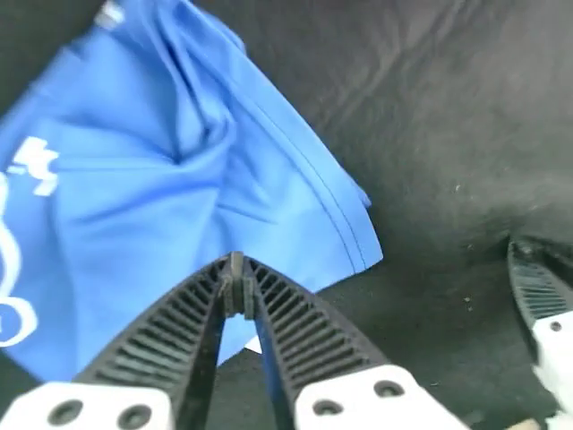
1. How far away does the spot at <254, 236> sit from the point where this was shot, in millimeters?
That's 193 mm.
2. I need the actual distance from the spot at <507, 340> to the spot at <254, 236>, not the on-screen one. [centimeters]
roughly 13.4 cm
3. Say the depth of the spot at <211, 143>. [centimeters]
Somewhere near 19.6 cm.
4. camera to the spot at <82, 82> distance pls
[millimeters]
196 mm.
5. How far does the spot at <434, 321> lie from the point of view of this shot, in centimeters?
Estimated at 20.3 cm.
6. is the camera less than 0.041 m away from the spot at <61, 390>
No.
